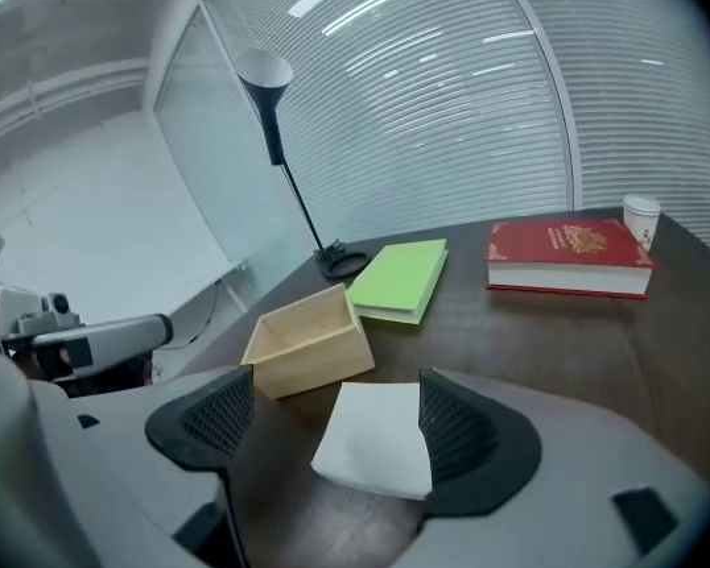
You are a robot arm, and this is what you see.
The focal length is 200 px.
1. Seen from the camera, which is farther off, the point at x=358, y=286 or the point at x=288, y=132?
the point at x=288, y=132
2. How far is the point at x=192, y=255 from me, looking through this camera?
approx. 1.320 m
3. Between the point at x=358, y=286 and the point at x=345, y=100, what's the distance?
approx. 0.645 m
4. Which is nearer in depth, the point at x=466, y=319 or the point at x=405, y=220?
the point at x=466, y=319
5. Compute the depth of the point at x=244, y=129 in camera coordinates.
approx. 0.741 m
6. Depth to the point at x=345, y=100, please.
approx. 0.526 m
7. What is the true 3D distance from the point at x=288, y=132 to the point at x=466, y=319?
approx. 0.905 m
